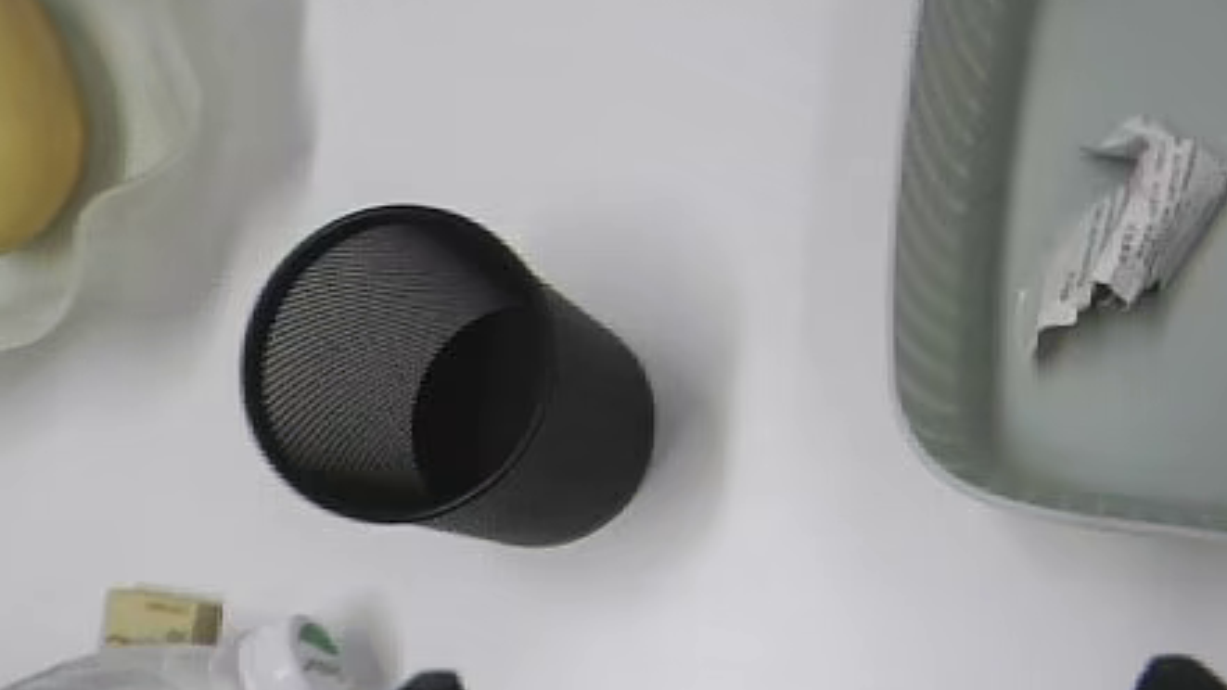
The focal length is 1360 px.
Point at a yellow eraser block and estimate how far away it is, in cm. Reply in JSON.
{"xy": [140, 613], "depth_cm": 43.7}
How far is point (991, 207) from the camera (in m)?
0.41
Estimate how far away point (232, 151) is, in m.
0.46
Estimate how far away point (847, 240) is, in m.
0.42
